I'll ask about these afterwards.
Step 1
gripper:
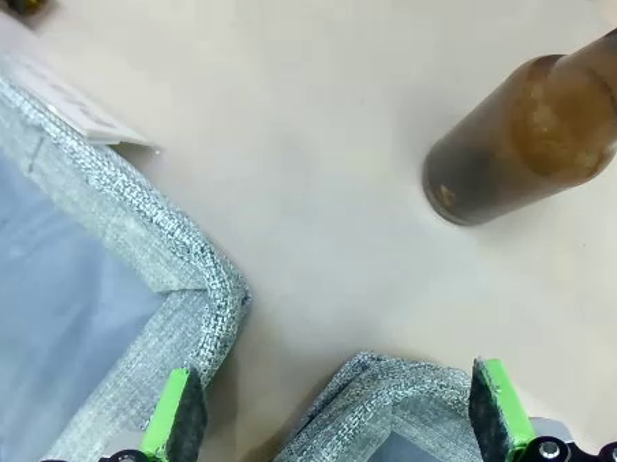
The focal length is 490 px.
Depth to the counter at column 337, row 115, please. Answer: ~27.1 centimetres
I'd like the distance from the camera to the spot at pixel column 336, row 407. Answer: ~21.6 centimetres
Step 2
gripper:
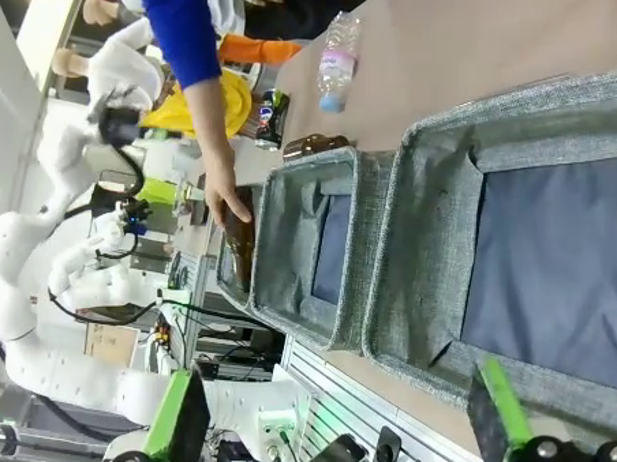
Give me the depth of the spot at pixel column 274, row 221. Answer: ~75.5 centimetres
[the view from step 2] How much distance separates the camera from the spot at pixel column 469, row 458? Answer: ~55.7 centimetres
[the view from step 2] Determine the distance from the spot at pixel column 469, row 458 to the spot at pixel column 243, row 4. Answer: ~123.2 centimetres
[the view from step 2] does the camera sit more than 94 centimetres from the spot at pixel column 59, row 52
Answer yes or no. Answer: yes
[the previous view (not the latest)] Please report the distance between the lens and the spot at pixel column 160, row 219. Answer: ~16.1 centimetres
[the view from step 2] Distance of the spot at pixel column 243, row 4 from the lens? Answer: ~128.0 centimetres
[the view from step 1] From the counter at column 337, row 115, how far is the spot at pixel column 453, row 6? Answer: ~11.7 centimetres
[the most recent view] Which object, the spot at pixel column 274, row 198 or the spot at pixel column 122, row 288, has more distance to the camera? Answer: the spot at pixel column 122, row 288
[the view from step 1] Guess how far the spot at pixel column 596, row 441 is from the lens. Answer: ~25.8 centimetres
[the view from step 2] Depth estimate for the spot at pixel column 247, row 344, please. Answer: ~270.8 centimetres
